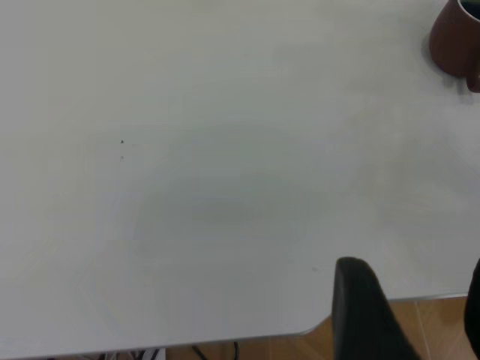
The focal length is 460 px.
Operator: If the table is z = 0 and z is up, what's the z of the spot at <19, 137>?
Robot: 0.000m
